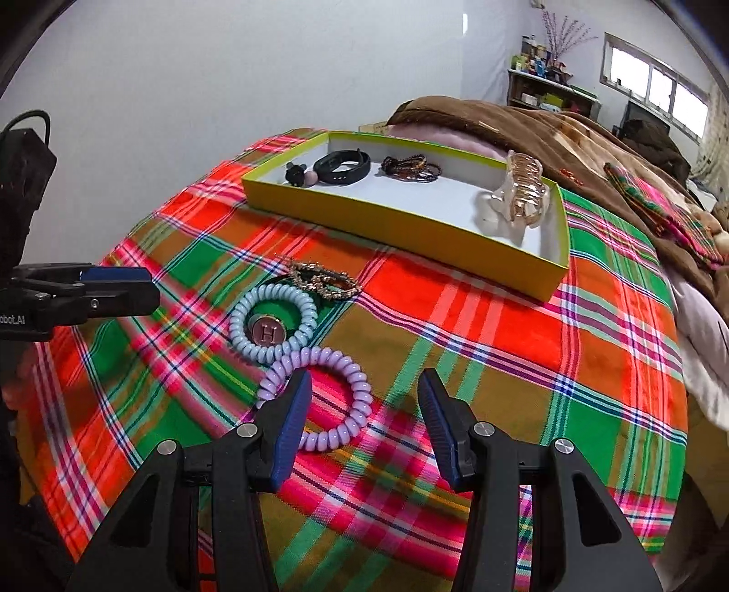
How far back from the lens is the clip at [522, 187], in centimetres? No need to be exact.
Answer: 18 cm
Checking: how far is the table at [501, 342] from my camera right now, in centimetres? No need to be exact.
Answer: 14 cm
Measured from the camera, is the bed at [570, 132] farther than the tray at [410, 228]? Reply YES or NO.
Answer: YES
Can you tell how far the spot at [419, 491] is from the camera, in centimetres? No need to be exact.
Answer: 10 cm
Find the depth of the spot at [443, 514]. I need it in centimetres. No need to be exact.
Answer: 9 cm
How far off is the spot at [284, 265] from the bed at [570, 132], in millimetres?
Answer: 859 mm
